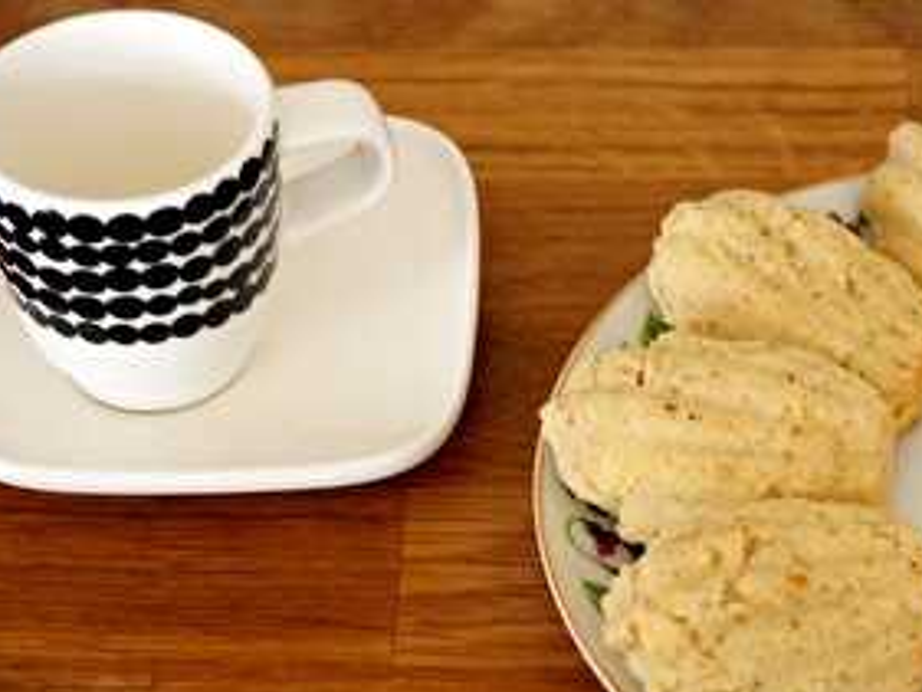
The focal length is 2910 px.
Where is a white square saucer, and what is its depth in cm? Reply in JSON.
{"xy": [300, 382], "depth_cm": 67.9}
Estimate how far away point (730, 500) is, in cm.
61.7
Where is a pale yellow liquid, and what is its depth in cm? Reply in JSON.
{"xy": [113, 136], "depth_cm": 66.9}
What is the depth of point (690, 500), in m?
0.62
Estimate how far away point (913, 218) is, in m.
0.67
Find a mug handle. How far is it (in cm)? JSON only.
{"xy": [346, 162], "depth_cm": 68.4}
